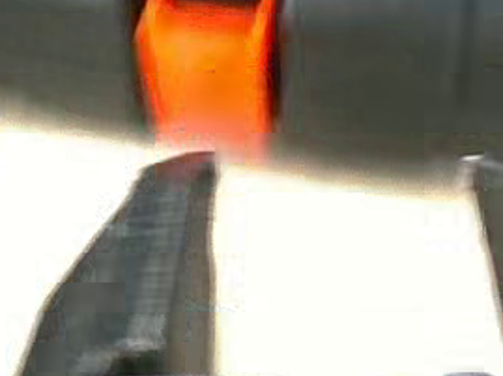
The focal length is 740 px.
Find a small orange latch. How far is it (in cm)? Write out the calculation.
Location: (202, 51)
Edge pixels: (138, 57), (272, 71)
Size in the image = sqrt((272 - 138)^2 + (71 - 57)^2) = 135 px
Actual size: about 2.9 cm
Depth = focal length * actual size / size in the image = 740 * 2.9 / 135 = 15.9 cm
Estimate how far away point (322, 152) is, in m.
0.17
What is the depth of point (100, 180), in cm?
17.9
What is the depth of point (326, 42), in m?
0.14
